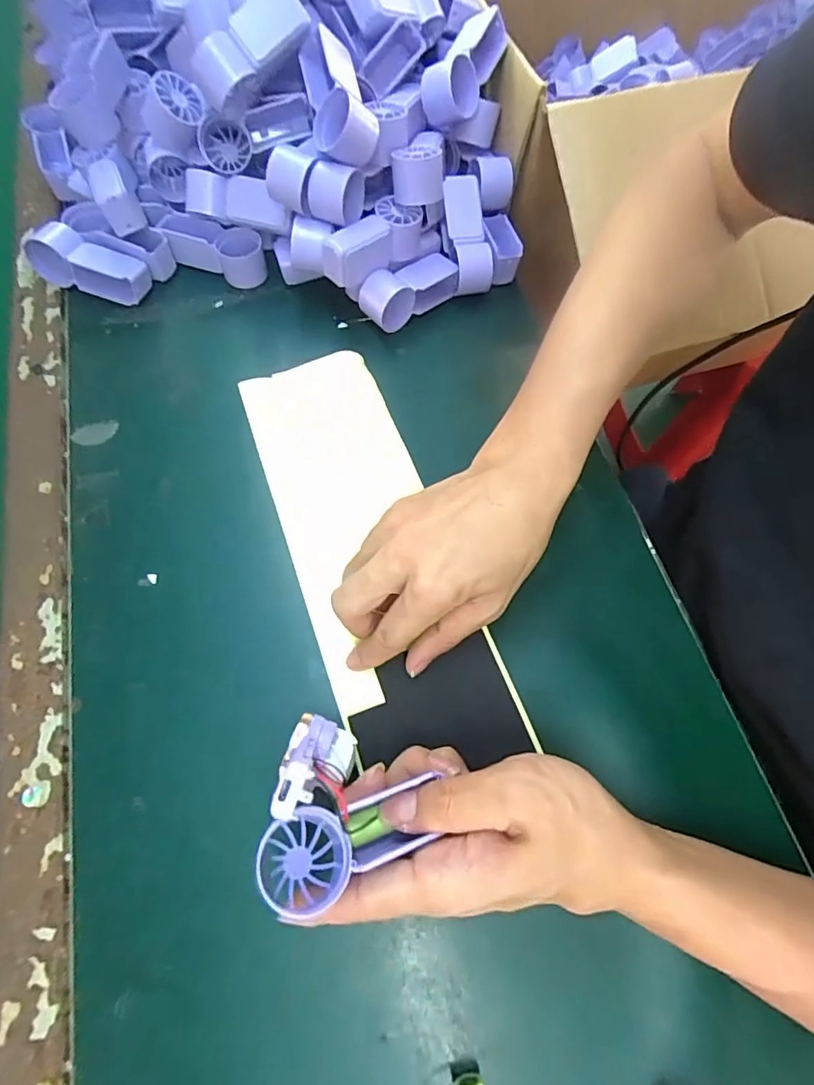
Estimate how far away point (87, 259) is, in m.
0.40
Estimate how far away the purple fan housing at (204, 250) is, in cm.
43.5
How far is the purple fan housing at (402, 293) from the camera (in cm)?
43.1
